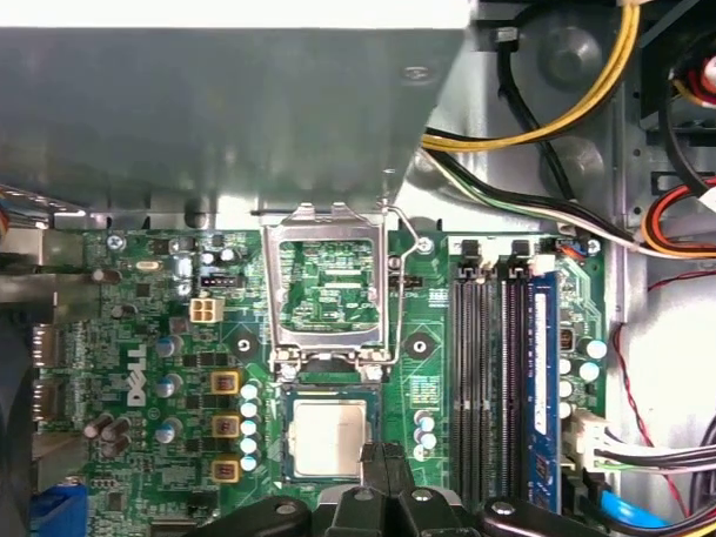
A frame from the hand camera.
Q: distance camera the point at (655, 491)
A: Approximately 21.1 centimeters.
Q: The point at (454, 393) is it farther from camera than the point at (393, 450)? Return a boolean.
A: True
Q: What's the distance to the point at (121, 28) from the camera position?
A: Approximately 6.1 centimeters.
